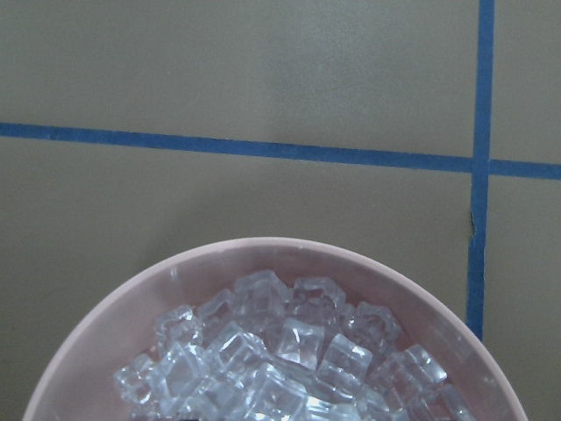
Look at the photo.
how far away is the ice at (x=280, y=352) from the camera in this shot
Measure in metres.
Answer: 0.199
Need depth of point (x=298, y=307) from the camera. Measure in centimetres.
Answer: 20.6
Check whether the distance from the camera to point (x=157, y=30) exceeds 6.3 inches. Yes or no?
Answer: Yes.
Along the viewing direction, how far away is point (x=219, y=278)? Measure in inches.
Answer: 7.9
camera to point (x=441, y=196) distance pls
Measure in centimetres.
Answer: 25.6
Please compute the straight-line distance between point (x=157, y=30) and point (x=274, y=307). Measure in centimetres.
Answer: 21.3
